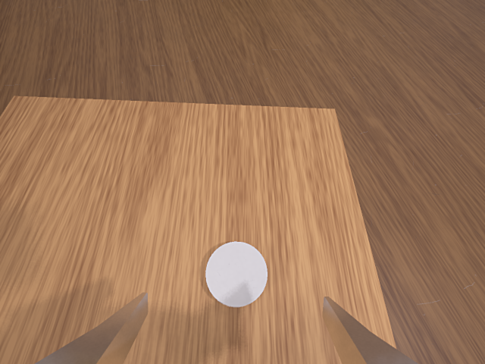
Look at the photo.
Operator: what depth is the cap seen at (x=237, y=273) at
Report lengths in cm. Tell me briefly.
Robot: Measured from the camera, the cap seen at (x=237, y=273) is 20.1 centimetres away.
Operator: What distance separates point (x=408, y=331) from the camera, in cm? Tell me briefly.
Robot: The camera is separated from point (x=408, y=331) by 19.8 centimetres.
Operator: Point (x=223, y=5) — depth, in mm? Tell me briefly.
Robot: The z-distance from the camera to point (x=223, y=5) is 434 millimetres.
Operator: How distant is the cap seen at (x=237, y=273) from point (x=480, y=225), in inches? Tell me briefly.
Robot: The segment joining point (x=480, y=225) and the cap seen at (x=237, y=273) has a length of 10.0 inches.
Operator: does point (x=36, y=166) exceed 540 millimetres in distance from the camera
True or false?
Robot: false
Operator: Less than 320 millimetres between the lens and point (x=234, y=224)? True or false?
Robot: true
